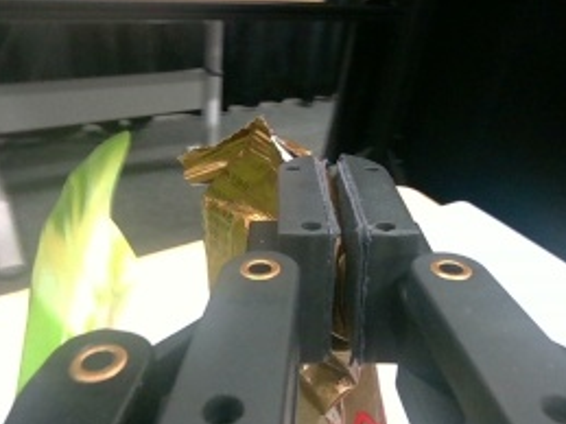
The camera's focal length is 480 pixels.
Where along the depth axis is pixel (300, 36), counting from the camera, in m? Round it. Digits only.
2.4
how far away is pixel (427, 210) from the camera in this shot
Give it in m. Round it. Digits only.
0.6
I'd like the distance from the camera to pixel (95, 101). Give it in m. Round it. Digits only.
1.6
